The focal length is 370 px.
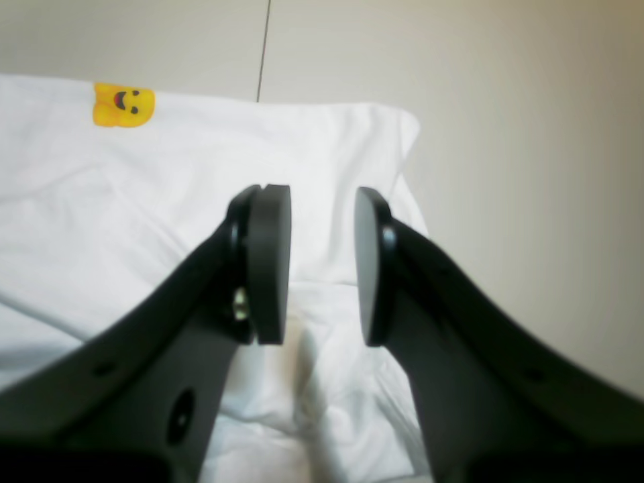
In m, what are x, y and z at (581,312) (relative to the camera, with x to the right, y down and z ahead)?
(0.174, 0.048, 0.247)

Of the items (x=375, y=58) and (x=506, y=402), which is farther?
(x=375, y=58)

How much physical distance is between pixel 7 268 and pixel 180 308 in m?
0.135

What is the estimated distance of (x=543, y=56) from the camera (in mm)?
352

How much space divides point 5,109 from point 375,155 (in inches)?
8.63

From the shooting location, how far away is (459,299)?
69 millimetres

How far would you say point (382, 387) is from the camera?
0.647 ft

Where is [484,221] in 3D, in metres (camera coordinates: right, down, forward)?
(0.114, -0.014, 0.258)

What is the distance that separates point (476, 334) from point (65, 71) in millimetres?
277

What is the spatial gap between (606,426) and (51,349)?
184mm

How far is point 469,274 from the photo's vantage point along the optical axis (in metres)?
0.238

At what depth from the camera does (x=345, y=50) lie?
0.293 meters

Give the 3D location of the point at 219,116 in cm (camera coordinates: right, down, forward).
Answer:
(-6.5, -8.0, 23.4)

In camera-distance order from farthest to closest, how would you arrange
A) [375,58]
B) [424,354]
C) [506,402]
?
[375,58] > [424,354] > [506,402]

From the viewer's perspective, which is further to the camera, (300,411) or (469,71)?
(469,71)

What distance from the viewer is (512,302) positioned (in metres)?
0.237

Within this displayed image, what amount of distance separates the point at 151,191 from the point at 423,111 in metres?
0.206

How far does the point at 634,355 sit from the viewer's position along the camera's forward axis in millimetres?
243

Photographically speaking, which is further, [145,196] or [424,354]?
[145,196]

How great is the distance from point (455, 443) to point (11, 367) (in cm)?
17.7

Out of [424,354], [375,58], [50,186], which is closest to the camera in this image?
[424,354]

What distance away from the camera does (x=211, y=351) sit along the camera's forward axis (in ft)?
0.268

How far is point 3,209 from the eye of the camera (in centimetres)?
16.2
